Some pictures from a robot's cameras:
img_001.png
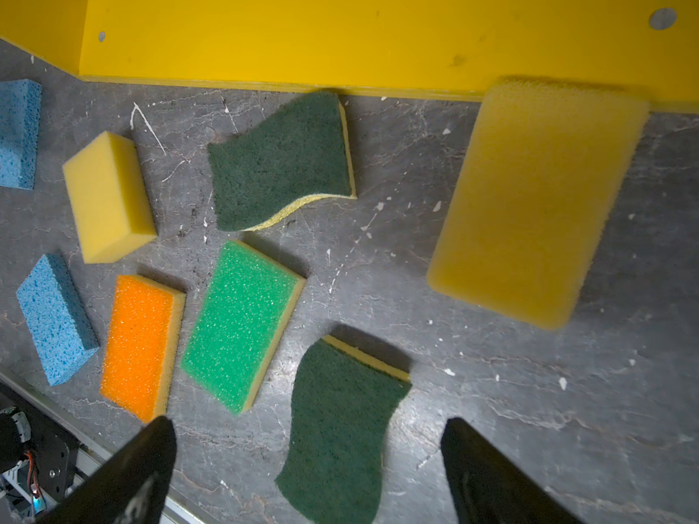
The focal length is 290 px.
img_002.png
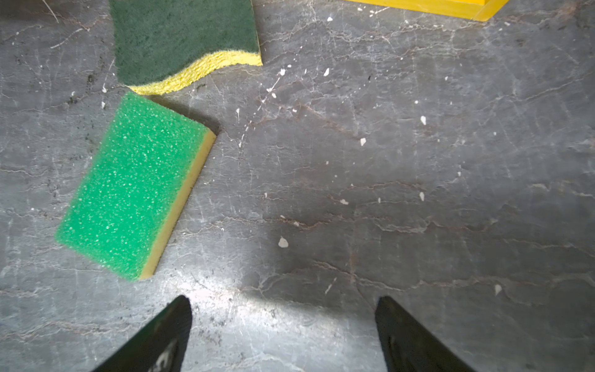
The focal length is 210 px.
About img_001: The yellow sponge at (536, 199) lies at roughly 16.6 centimetres from the camera.
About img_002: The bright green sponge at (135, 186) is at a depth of 15.0 centimetres.
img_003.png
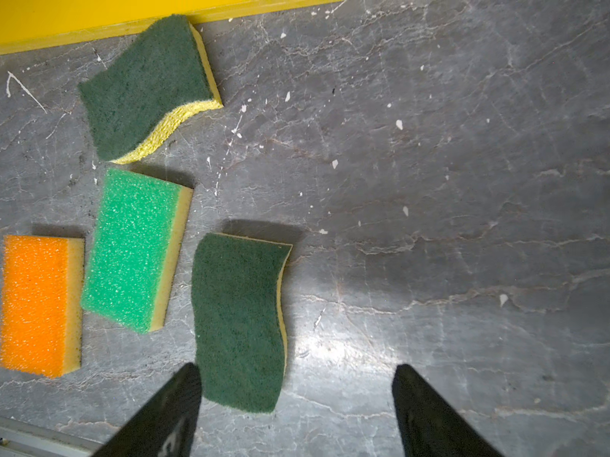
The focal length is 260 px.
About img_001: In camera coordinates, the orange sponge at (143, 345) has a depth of 24.4 centimetres.
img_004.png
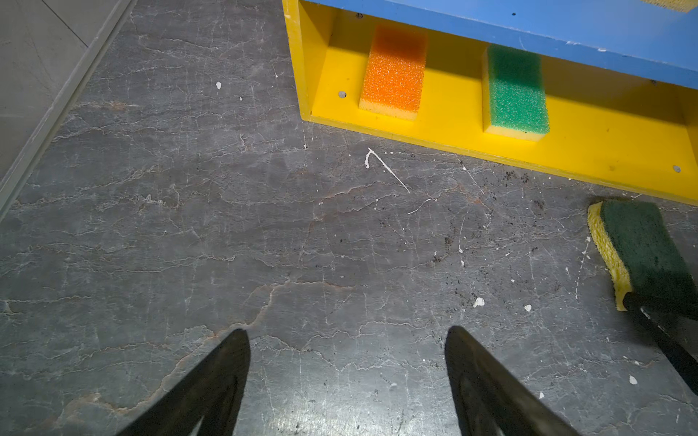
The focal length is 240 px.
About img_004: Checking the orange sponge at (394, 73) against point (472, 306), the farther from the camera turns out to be the orange sponge at (394, 73).
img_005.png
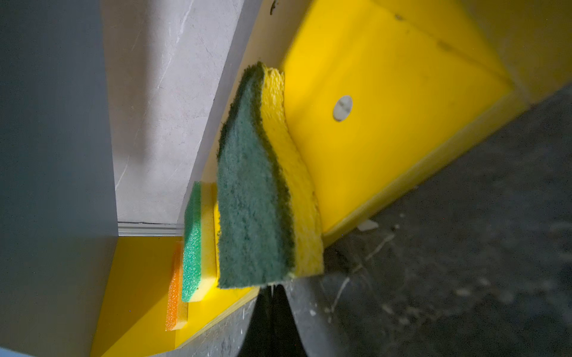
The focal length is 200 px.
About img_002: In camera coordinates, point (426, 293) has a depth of 15.2 centimetres.
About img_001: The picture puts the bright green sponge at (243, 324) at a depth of 21.6 centimetres.
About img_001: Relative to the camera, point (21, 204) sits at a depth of 32.4 centimetres.
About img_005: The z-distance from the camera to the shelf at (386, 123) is 6.4 centimetres.
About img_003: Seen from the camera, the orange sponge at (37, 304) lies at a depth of 22.4 centimetres.
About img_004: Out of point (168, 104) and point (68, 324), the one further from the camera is point (168, 104).
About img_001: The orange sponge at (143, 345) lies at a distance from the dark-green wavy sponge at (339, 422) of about 18.9 centimetres.
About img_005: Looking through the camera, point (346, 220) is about 7.5 centimetres away.
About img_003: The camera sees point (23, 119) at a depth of 25.3 centimetres.
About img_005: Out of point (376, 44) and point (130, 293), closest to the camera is point (376, 44).
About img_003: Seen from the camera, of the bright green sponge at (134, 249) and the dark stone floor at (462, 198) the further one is the bright green sponge.
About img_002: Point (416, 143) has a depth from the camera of 16.4 centimetres.
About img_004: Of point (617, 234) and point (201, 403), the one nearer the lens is point (201, 403).
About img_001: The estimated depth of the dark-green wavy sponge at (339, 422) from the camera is 19.3 centimetres.
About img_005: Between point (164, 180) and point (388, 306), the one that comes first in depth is point (388, 306).
